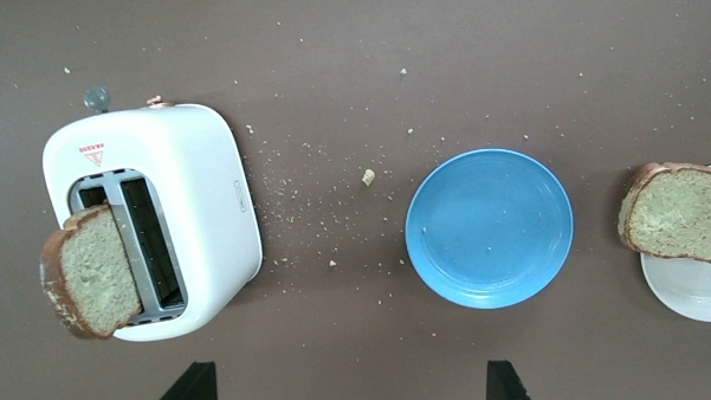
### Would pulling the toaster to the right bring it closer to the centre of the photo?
yes

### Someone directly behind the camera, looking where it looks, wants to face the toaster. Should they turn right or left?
left

